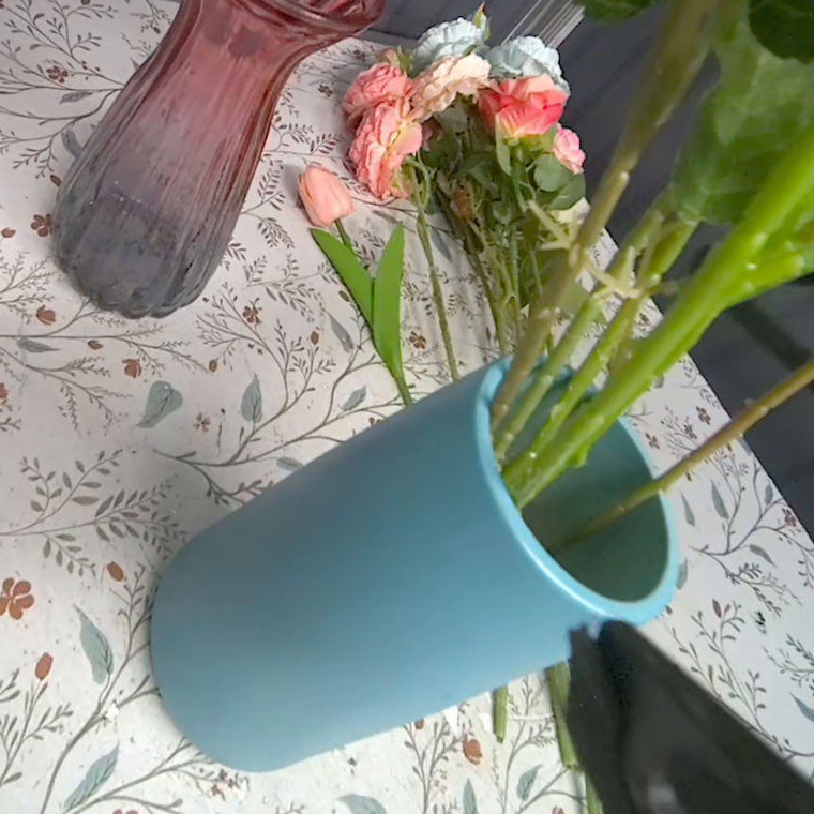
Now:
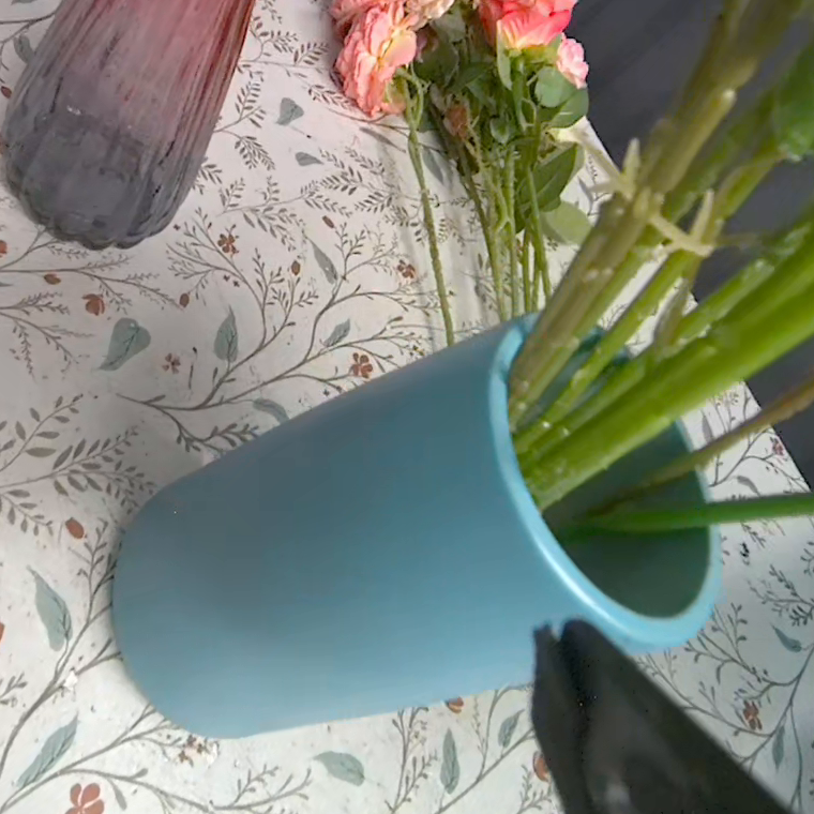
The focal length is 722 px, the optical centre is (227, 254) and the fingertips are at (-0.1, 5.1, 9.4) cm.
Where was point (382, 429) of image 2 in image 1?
[387, 461]
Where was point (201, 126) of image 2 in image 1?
[229, 210]
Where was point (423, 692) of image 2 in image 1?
[430, 690]
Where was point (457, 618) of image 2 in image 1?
[462, 624]
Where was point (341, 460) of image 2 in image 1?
[351, 490]
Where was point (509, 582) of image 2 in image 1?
[503, 587]
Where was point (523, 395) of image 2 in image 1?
[507, 424]
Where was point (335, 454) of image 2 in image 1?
[347, 485]
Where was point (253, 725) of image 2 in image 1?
[280, 754]
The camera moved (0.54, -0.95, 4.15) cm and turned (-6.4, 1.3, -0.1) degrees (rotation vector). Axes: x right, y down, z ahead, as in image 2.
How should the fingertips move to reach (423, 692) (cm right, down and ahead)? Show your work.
Same point in image 1: (430, 690)
Lens distortion: small
Without the rotation = (430, 690) rotated by (6.4, -1.3, 0.1) degrees = (401, 585)
Disparity in y = 585 - 692 = -107 px
Pixels from centre = 585 - 254 = 331 px
Depth = (focal length · move down - pixels from centre · move ahead) / disparity = (722 · (-0.95) - 331 · 4.15) / (-107) = (-685.9 - 1373.65) / (-107) = -2059.55 / (-107) = 19.2 cm
Right of the camera ≈ 5.3 cm
Down from the camera ≈ 10.9 cm
Offset = (right, down, depth) - fingertips = (5.3, 10.9, 19.2) - (-0.1, 5.1, 9.4) = (5.4, 5.8, 9.8) cm
Between the fingers? no
